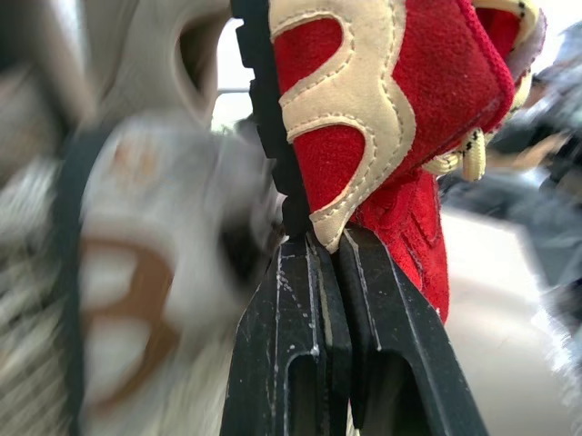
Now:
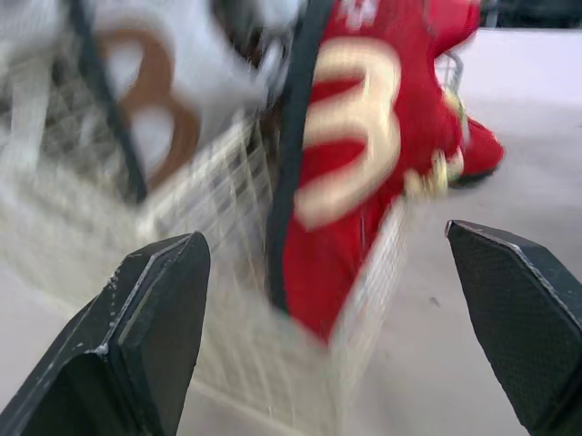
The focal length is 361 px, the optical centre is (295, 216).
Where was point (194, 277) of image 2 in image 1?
on the gripper
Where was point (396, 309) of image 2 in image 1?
out of view
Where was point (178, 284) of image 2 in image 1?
on the gripper
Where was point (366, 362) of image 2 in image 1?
out of view
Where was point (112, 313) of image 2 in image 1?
on the gripper
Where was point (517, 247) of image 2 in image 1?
on the gripper
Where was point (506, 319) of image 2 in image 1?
on the gripper
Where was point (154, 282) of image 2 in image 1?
on the gripper
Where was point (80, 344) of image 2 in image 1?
on the gripper
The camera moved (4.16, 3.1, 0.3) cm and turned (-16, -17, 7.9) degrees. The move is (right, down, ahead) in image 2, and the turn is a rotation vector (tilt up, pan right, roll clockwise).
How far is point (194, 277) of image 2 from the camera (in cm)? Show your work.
Match in image 1: it moves with the camera, so can't triangulate
Depth ≈ 8.4 cm
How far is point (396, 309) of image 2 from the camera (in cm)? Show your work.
Match in image 1: out of view, so can't triangulate
Depth ≈ 22.3 cm
